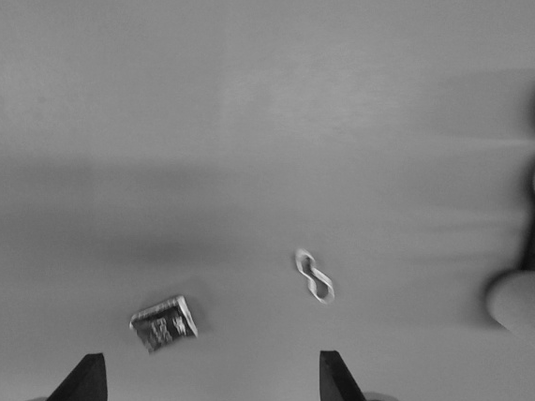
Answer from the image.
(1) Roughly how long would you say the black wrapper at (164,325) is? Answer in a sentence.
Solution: At full length, the black wrapper at (164,325) measures close to 7.6cm.
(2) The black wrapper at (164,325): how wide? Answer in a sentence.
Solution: The black wrapper at (164,325) is approximately 5.2cm in width.
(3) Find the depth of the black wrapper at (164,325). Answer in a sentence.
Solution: The black wrapper at (164,325) lies at roughly 45.9cm from the camera.
